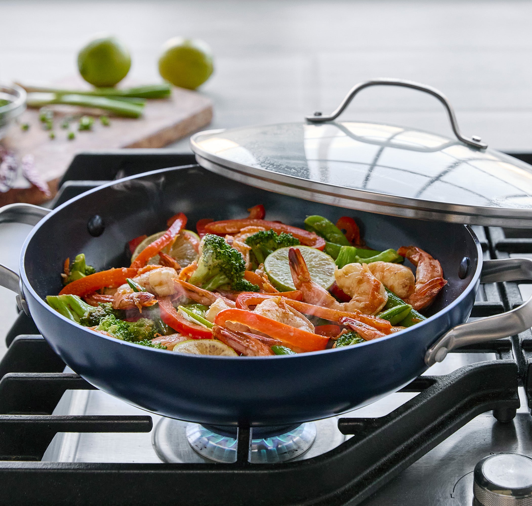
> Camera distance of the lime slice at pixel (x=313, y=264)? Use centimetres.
That's 57.5 centimetres.
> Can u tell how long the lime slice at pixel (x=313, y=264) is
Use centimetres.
4.5 centimetres end to end.
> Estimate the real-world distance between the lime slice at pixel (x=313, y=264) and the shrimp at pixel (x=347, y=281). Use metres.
approx 0.043 metres
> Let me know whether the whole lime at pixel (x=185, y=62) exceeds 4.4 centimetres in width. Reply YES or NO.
YES
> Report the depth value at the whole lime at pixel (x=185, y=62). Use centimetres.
103.4 centimetres from the camera.
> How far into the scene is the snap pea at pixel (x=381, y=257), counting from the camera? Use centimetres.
It's 58.5 centimetres away.
